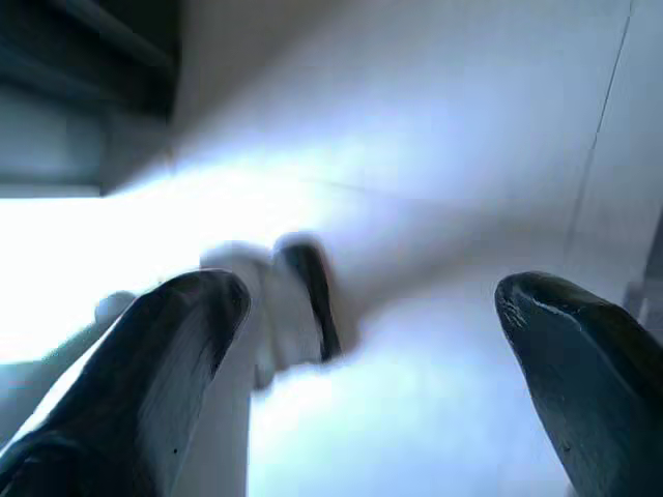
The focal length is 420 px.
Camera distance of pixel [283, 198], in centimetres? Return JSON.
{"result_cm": 64}
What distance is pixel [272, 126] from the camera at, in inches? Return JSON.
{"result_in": 25}
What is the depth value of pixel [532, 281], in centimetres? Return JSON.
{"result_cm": 9}
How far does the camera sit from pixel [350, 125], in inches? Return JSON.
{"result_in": 24}
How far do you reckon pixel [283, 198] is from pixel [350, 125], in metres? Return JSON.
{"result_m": 0.15}
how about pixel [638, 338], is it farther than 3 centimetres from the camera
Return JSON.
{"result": true}
